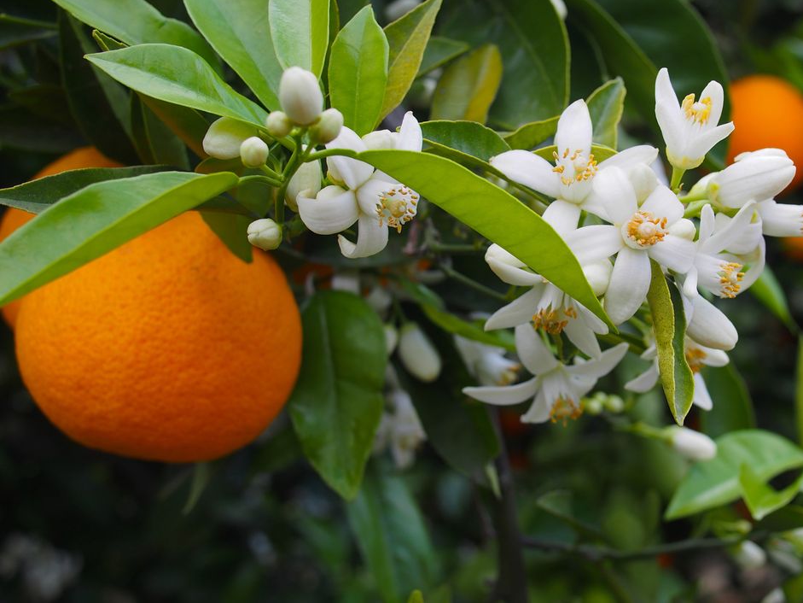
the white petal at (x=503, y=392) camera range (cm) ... 37.9
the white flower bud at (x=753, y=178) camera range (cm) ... 32.9
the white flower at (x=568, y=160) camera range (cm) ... 32.6
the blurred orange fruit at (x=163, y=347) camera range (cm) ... 36.1
